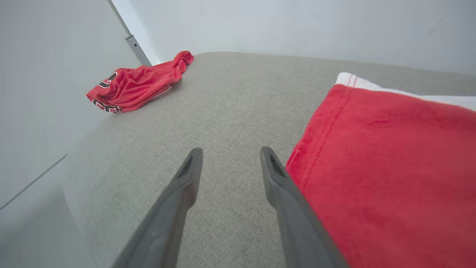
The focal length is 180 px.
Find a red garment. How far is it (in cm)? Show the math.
Position in the image: (132, 86)
Opposite edges: (89, 99), (181, 74)
Apparent size = √((181 - 89)² + (99 - 74)²) = 95 px
True size ≈ 20.3 cm
Depth = focal length · true size / apparent size = 180 · 20.3 / 95 = 38.5 cm
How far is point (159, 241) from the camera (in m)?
0.061
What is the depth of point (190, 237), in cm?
18.5
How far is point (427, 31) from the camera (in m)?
0.325
